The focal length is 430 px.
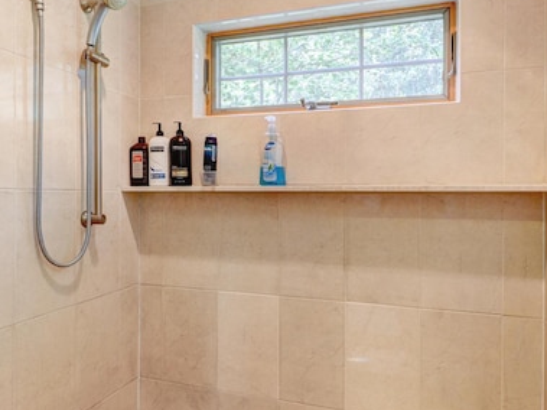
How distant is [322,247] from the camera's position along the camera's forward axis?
1.64 m

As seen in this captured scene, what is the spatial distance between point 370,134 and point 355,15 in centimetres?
48

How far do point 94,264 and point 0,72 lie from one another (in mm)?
719

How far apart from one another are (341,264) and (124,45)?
4.01 ft

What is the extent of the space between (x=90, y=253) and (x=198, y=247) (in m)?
0.42

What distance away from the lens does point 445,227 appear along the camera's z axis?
154cm

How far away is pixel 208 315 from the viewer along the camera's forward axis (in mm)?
1749

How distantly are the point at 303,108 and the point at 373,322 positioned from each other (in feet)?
2.77

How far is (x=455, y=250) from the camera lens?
1526 millimetres

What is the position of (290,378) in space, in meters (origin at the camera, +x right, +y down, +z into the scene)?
(0.06, 0.67, 1.67)

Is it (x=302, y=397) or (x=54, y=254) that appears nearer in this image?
(x=54, y=254)

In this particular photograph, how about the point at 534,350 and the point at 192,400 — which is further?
the point at 192,400

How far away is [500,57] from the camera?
148 centimetres

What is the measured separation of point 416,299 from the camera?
5.11ft

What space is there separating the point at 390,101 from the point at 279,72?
0.46 metres

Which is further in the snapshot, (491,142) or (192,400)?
(192,400)

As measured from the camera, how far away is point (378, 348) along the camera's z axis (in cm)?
159

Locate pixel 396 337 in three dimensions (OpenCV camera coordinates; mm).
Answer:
(430, 470, 1573)

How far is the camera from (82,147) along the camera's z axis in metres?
1.50

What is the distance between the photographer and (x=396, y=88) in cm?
166

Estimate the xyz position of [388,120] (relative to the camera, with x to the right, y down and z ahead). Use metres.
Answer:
(0.40, -0.30, 1.57)
